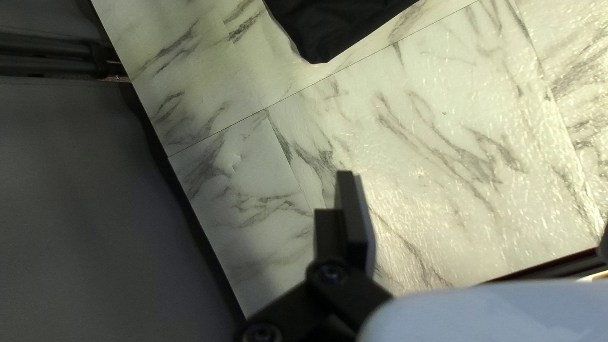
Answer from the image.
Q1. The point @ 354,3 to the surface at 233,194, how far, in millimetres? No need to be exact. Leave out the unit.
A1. 279

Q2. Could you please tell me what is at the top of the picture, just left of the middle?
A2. It is a black object with a rounded lower corner, only partly in view.

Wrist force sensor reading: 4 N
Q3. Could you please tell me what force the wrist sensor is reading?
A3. 4 N

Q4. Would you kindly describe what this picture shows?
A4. A robot's dark gripper is seen above a white, marble-patterned surface, with a dark grey area on the left and a black object at the top edge.

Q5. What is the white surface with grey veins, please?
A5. A marble-patterned tiled surface

